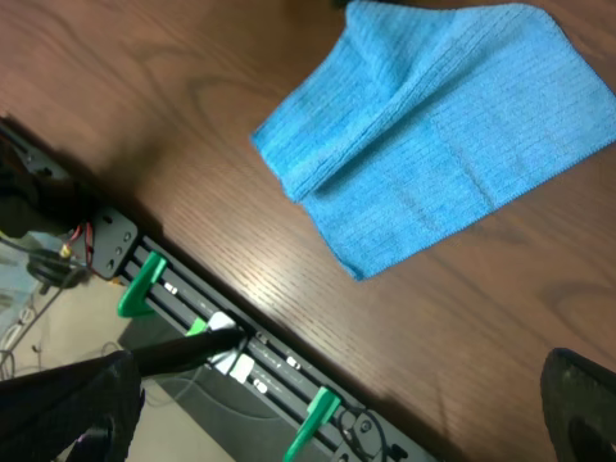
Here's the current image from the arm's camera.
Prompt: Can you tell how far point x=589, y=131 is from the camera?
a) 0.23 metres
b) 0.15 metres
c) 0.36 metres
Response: c

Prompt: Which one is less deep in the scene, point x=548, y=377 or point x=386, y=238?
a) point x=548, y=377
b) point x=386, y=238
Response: a

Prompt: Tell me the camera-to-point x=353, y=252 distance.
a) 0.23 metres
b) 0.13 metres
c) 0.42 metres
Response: c

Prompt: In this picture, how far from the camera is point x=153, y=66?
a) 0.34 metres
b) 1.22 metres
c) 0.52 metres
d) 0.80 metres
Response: c

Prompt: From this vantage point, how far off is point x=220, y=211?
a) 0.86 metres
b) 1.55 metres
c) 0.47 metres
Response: c

